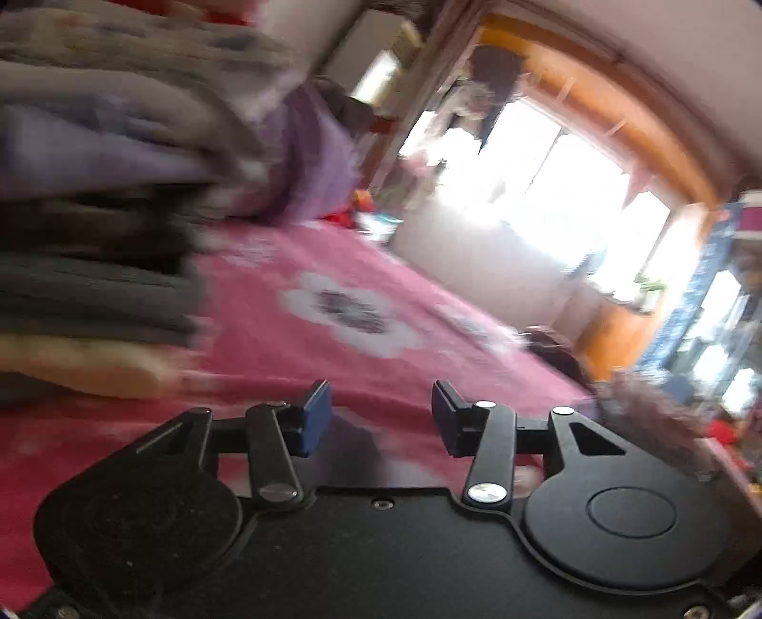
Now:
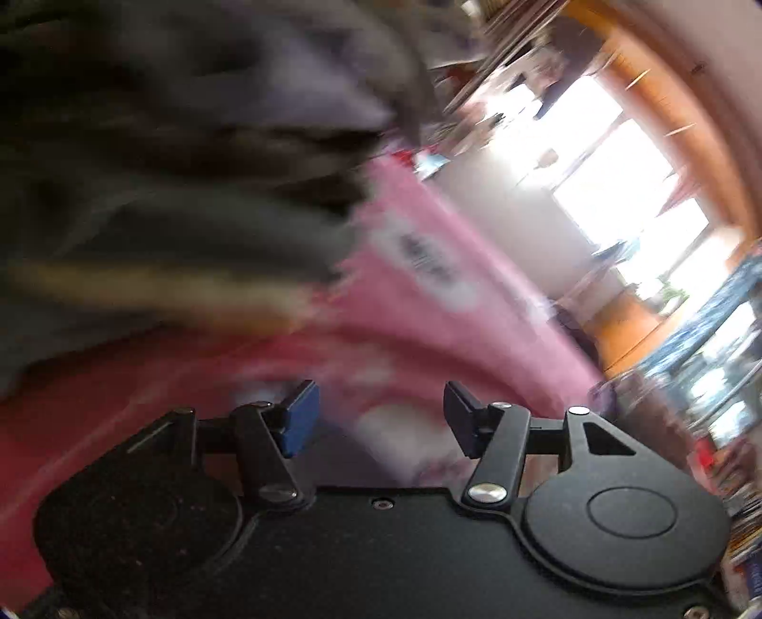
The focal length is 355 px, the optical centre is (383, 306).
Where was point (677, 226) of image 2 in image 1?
[639, 222]
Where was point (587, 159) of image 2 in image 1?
[535, 182]
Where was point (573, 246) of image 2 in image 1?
[541, 272]
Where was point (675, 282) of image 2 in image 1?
[650, 276]
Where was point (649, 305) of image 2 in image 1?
[631, 307]
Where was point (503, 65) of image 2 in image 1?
[430, 110]
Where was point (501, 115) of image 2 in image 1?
[443, 160]
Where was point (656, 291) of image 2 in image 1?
[636, 293]
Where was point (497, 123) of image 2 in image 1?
[440, 168]
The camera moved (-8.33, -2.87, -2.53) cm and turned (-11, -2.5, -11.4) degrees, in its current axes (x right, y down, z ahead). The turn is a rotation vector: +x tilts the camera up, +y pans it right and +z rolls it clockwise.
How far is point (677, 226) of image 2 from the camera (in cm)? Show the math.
In image 1: (639, 222)
Lens distortion: too large to triangulate
Depth ~ 269.0 cm
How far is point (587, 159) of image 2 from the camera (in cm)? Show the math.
In image 1: (535, 182)
Lens distortion: too large to triangulate
Depth ~ 291.3 cm
